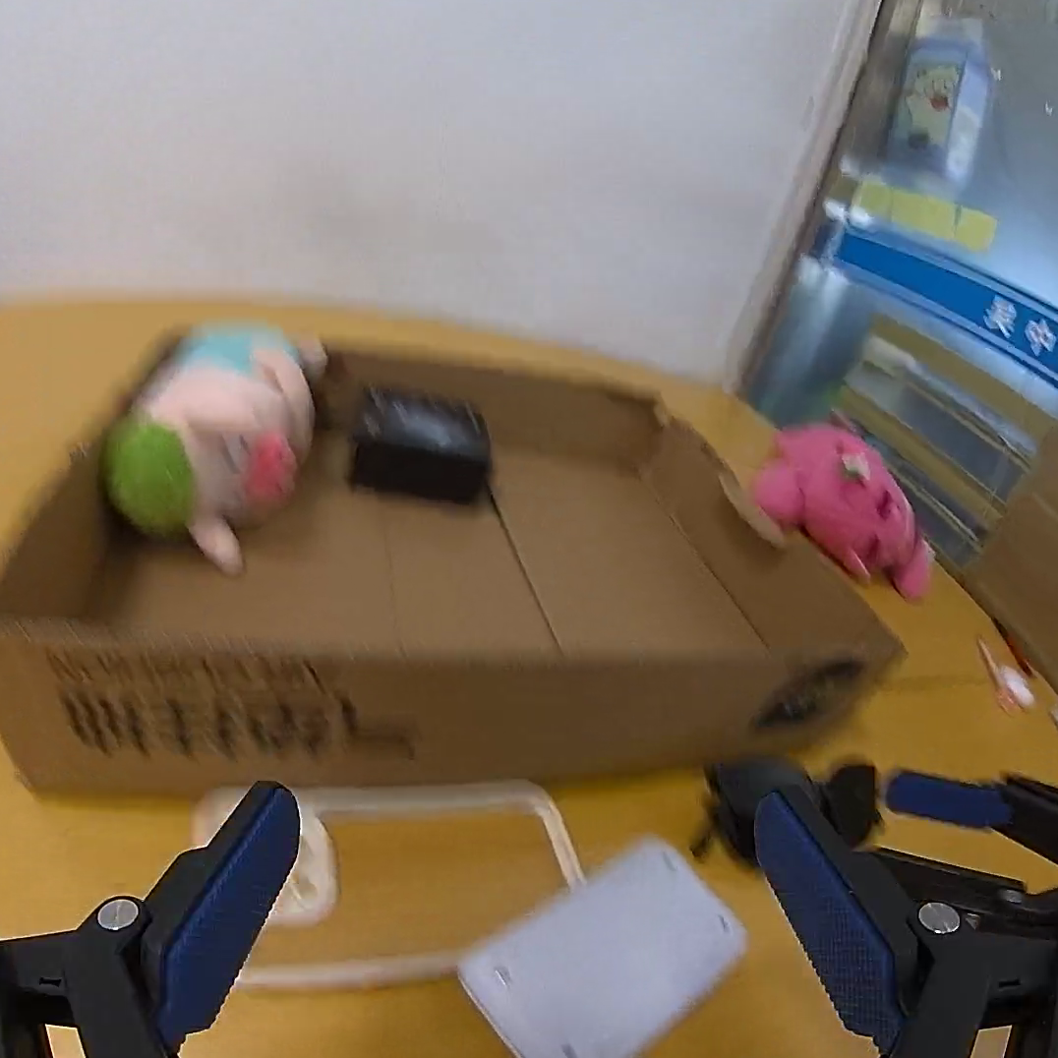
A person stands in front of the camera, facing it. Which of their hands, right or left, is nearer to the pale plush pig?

Right

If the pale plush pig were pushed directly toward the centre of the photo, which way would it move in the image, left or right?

Right

